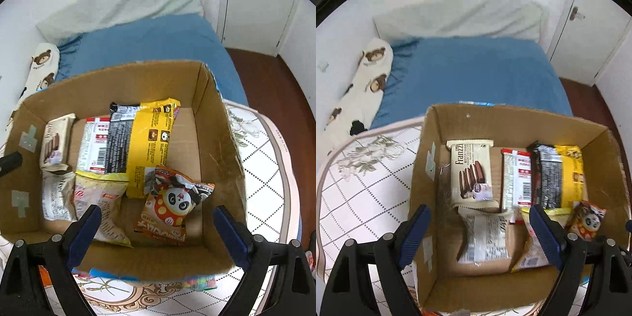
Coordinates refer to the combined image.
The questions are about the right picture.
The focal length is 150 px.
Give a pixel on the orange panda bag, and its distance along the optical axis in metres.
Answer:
(586, 220), 0.193 metres

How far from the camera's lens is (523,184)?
24.5 centimetres

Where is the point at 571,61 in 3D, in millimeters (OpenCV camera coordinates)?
(1069, -1088, 1143)

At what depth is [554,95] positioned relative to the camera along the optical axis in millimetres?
715

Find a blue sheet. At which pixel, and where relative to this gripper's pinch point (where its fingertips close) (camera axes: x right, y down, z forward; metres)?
(473,73), offset (-0.007, -0.526, 0.636)

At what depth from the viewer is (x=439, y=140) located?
9.34 inches

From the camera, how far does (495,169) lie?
0.829 feet

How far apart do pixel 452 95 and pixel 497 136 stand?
56.3 centimetres

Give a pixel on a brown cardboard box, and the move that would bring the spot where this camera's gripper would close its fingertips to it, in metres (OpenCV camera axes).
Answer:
(497,121), offset (0.032, -0.092, 0.081)

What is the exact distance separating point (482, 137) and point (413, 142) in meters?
0.132

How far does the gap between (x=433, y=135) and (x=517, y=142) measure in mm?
145

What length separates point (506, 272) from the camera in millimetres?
185

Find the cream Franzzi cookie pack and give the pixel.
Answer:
[471, 171]

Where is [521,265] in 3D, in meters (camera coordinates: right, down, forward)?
(0.071, 0.159, 0.172)

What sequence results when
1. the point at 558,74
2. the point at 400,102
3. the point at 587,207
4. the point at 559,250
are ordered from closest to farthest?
the point at 559,250, the point at 587,207, the point at 400,102, the point at 558,74

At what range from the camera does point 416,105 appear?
692 millimetres

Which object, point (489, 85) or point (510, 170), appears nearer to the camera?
point (510, 170)

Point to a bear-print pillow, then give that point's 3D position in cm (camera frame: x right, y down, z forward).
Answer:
(366, 80), at (-67.1, -49.1, 66.6)

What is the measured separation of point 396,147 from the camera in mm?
264

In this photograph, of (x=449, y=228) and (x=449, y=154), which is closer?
(x=449, y=228)

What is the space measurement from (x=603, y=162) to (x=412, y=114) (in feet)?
2.485

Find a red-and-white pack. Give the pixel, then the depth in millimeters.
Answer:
(518, 180), 246 millimeters

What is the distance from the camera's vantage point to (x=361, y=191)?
8.23 inches
